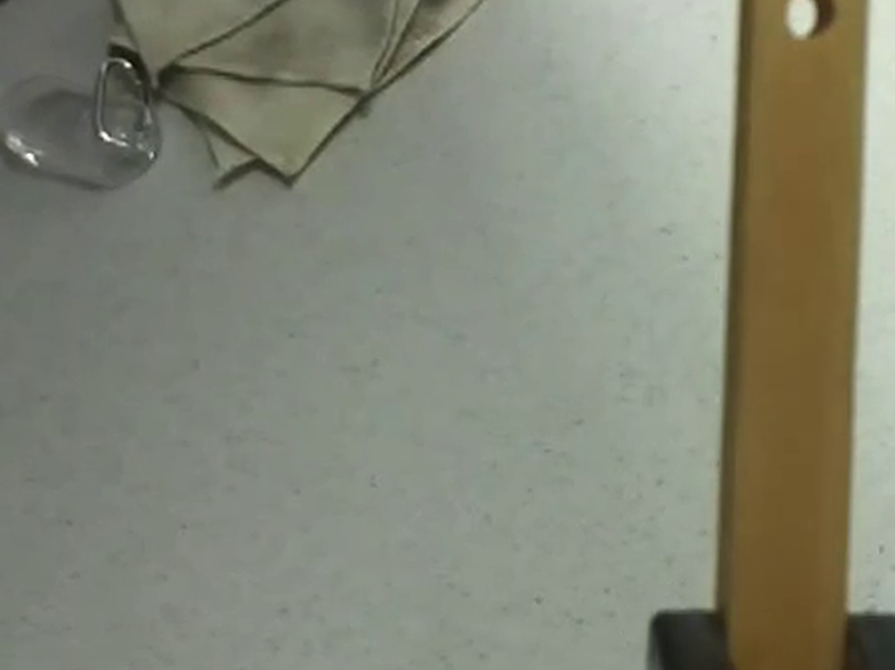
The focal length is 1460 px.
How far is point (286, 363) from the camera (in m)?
0.49
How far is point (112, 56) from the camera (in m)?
0.60
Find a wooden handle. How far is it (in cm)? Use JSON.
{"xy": [802, 62], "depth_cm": 15.5}
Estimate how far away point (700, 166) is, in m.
0.47
